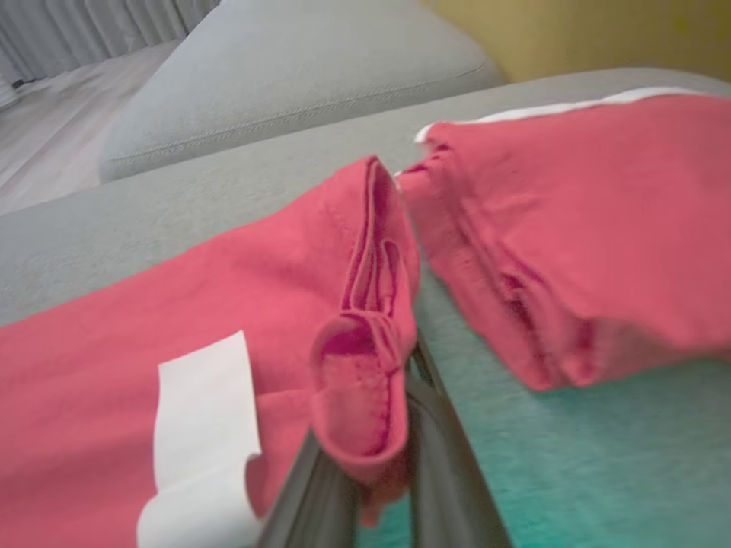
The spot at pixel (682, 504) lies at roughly 9 centimetres from the camera.
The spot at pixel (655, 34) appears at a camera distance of 39 centimetres.
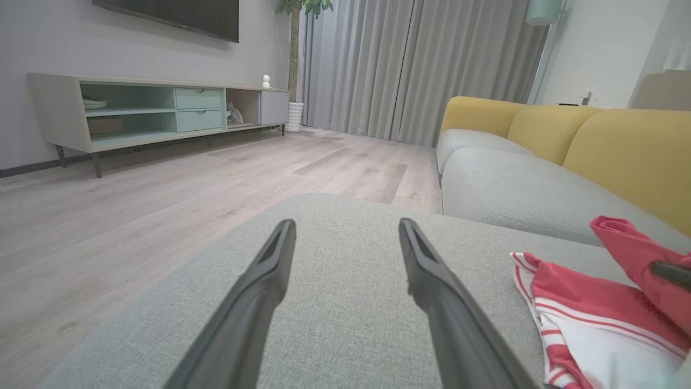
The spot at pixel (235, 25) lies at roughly 228 centimetres from the camera.
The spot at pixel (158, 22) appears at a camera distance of 171 centimetres.
